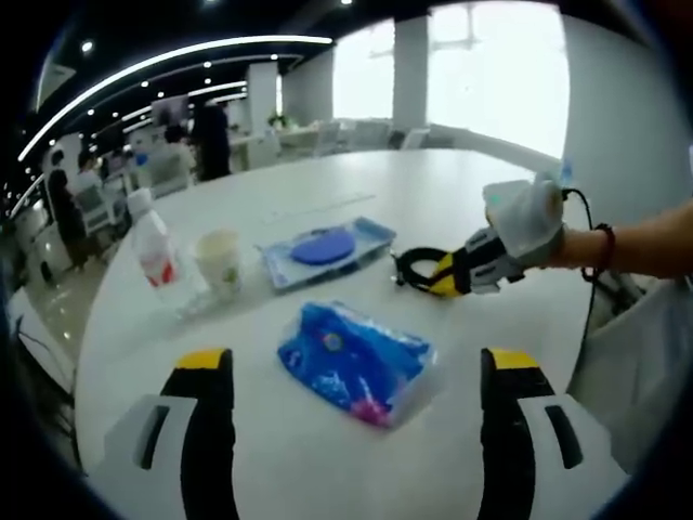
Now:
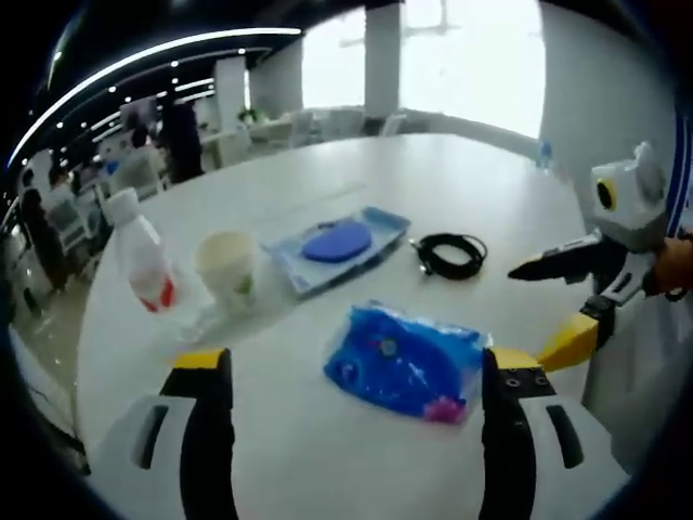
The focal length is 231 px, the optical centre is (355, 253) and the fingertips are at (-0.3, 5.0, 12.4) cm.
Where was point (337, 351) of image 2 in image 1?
[290, 339]
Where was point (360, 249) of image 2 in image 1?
[341, 255]
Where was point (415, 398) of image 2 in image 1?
[348, 395]
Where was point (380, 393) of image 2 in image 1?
[321, 385]
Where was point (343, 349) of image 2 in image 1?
[296, 338]
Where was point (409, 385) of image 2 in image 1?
[348, 381]
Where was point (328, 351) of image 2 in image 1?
[282, 338]
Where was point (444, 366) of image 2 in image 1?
[379, 369]
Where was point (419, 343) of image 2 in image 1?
[361, 344]
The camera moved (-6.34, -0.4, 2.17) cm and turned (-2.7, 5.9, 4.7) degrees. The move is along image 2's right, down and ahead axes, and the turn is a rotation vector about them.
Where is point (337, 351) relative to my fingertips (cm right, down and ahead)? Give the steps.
In image 1: (290, 339)
Lens distortion: small
Without the rotation = (290, 339) rotated by (2.7, -5.9, -4.7) degrees = (272, 336)
Parallax in x = 272 - 337 = -65 px
Pixels from centre = 272 - 355 = -83 px
Depth = (focal length · move right - pixels from centre · move ahead) / parallax = (231 · (-6.34) - (-83) · 2.17) / (-65) = (-1464.54 - (-180.11)) / (-65) = -1284.43 / (-65) = 19.8 cm
Right of the camera ≈ -1.6 cm
Down from the camera ≈ 8.9 cm
From the fingertips = (right, down, depth) - fingertips = (-1.6, 8.9, 19.8) - (-0.3, 5.0, 12.4) = (-1.3, 3.9, 7.4) cm
Would closing now pinch that exact spot? no
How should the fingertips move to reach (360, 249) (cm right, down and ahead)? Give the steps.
In image 1: (341, 255)
Lens distortion: small
Without the rotation = (341, 255) rotated by (2.7, -5.9, -4.7) degrees = (317, 246)
Parallax in x = 317 - 360 = -43 px
Pixels from centre = 317 - 355 = -38 px
Depth = (focal length · move right - pixels from centre · move ahead) / parallax = (231 · (-6.34) - (-38) · 2.17) / (-43) = (-1464.54 - (-82.46)) / (-43) = -1382.08 / (-43) = 32.1 cm
Right of the camera = (x - centre x) · depth / focal length = (360 - 355) · 32.1 / 231 = 0.7 cm
Down from the camera = (y - centre y) · depth / focal length = (249 - 253) · 32.1 / 231 = -0.6 cm
From the fingertips = (right, down, depth) - fingertips = (0.7, -0.6, 32.1) - (-0.3, 5.0, 12.4) = (1.0, -5.6, 19.7) cm
Would closing now pinch that exact spot? no
